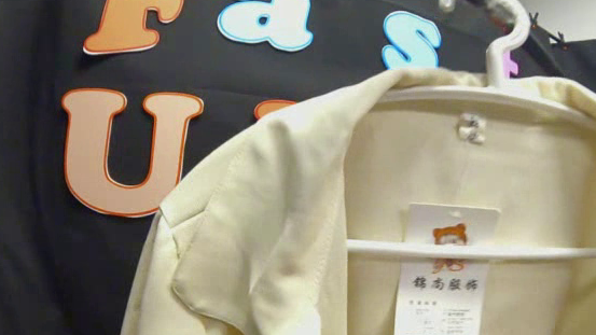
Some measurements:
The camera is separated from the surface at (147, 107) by 750mm.
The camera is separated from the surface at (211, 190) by 184mm.
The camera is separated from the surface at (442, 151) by 189mm.
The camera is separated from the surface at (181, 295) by 166mm.
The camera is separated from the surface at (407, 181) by 189mm.
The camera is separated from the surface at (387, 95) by 184mm.
